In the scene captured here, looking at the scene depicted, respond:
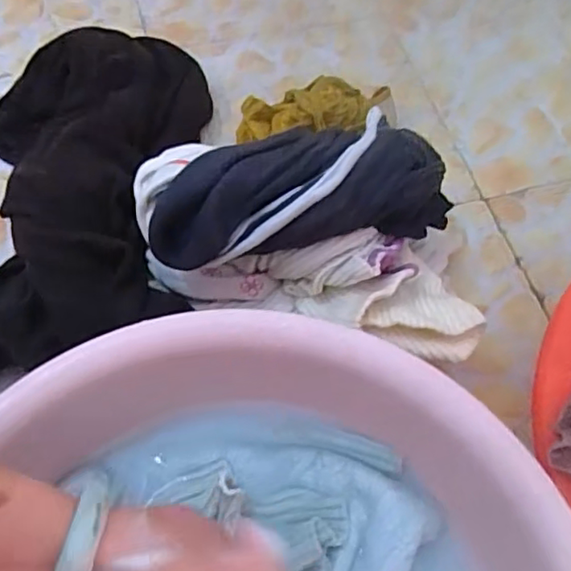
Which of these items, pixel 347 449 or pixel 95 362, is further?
pixel 347 449

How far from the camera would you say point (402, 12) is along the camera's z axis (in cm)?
76.6

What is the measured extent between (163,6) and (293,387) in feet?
1.944

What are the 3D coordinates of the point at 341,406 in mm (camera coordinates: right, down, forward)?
(39, 84, 423)

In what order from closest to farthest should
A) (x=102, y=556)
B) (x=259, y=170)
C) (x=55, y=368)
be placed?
1. (x=102, y=556)
2. (x=55, y=368)
3. (x=259, y=170)

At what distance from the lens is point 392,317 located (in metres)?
0.467

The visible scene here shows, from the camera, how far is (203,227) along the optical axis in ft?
1.450

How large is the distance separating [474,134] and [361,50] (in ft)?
0.558

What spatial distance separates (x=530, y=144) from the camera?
2.180 ft

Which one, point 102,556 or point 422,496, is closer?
point 102,556

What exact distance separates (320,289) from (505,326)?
19.2 centimetres

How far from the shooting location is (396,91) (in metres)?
0.698

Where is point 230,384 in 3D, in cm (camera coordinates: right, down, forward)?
(-3.8, 6.7, 41.8)

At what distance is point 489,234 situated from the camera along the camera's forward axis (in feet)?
2.010

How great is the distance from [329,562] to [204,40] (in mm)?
593

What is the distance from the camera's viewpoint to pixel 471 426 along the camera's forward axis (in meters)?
0.380

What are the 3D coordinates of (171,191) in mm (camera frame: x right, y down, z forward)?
(-81, -66, 434)

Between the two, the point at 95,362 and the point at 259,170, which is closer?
the point at 95,362

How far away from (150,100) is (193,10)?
225mm

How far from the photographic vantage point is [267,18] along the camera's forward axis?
0.748m

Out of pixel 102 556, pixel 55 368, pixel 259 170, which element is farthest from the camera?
pixel 259 170

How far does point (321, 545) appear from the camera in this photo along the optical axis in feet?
1.276

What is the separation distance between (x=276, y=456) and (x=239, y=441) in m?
0.028
